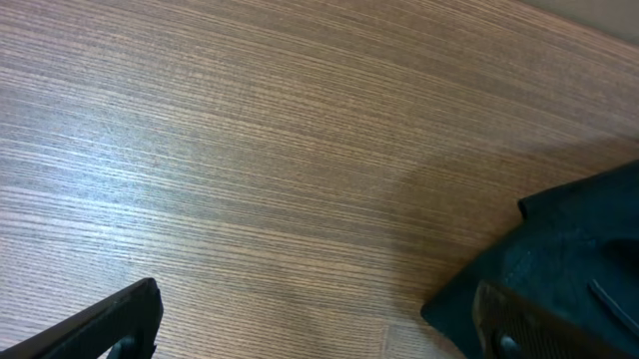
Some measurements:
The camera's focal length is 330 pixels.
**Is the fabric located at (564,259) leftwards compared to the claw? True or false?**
False.

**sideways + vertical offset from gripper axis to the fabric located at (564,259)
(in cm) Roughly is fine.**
Right: 18 centimeters and down: 8 centimeters.

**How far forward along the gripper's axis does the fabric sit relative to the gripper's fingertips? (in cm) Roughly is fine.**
11 centimeters.

